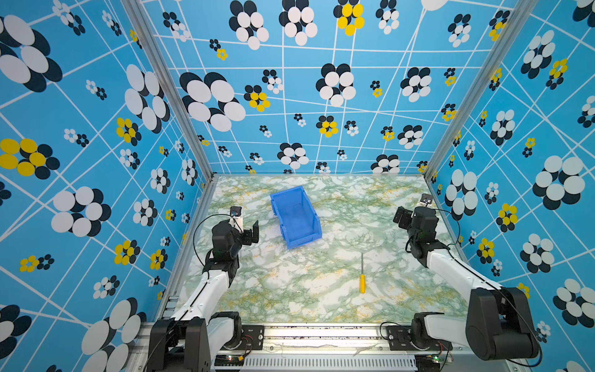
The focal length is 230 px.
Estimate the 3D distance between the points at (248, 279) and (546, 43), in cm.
119.8
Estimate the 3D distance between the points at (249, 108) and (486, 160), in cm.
95.6
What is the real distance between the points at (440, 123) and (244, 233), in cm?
96.0
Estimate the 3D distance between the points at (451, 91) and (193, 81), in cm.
101.8
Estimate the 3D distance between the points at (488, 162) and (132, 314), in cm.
134.7
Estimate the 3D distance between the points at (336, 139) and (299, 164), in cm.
23.9
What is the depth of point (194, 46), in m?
0.801
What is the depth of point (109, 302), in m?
0.654
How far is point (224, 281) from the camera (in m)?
0.590
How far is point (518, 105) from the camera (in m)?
0.730
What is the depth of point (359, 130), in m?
1.066
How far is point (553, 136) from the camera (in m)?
0.624
